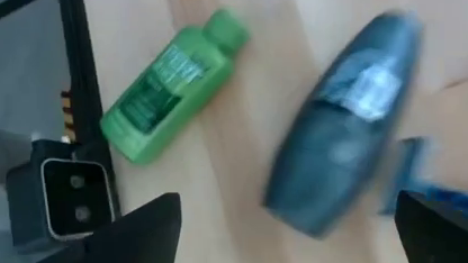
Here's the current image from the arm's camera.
<question>Viewed from the camera, which direction does the grey tube at column 348, row 124 move if it trades places with the green bottle at column 169, row 91: right or left?</question>
<answer>Left</answer>
<question>If the grey tube at column 348, row 124 is tapped gently on its left side as the camera sees it, so it shifts a bit, are the green bottle at column 169, row 91 and the grey tube at column 348, row 124 further apart or closer together afterwards?</question>
<answer>Further apart</answer>
